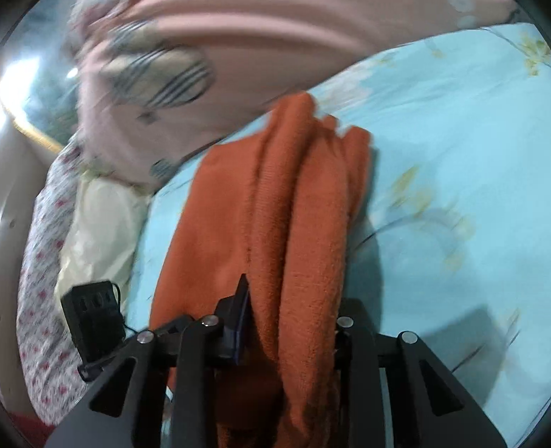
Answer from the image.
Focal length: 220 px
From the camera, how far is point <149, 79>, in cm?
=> Around 22.5 cm
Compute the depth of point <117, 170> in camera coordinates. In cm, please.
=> Around 51.7 cm
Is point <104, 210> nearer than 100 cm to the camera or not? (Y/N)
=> Y
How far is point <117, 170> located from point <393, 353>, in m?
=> Around 0.723 m
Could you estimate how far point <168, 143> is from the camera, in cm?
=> Around 37.9 cm
